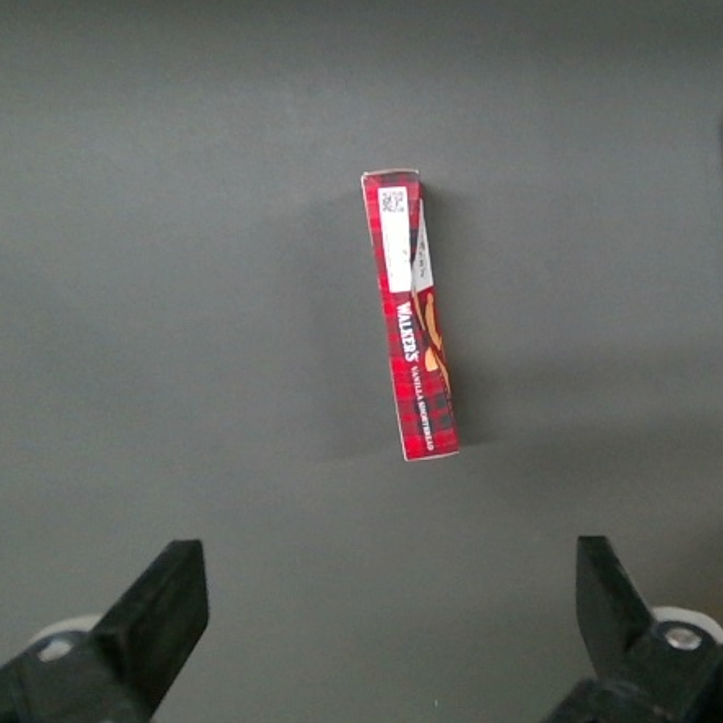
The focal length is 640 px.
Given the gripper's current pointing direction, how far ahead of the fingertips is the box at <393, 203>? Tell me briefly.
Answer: The approach-axis offset between the TCP and the box at <393, 203> is 30.8 centimetres.
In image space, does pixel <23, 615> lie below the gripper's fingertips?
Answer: Yes.
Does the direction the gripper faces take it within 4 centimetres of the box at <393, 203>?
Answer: no
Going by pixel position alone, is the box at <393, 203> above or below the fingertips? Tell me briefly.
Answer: The box at <393, 203> appears above the fingertips in the image.
